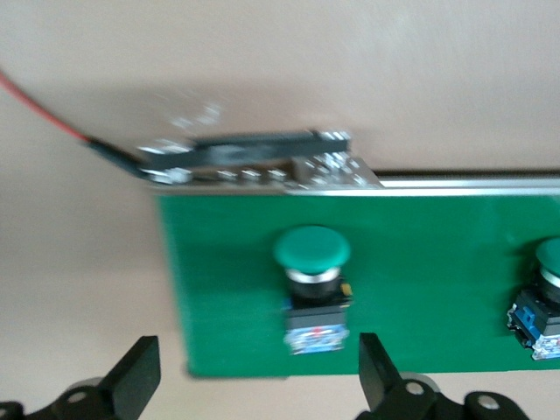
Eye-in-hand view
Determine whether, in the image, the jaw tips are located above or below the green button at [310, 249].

below

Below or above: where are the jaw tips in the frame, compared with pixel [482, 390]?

above

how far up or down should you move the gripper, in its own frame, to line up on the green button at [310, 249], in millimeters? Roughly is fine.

39 up

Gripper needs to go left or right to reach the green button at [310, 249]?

right

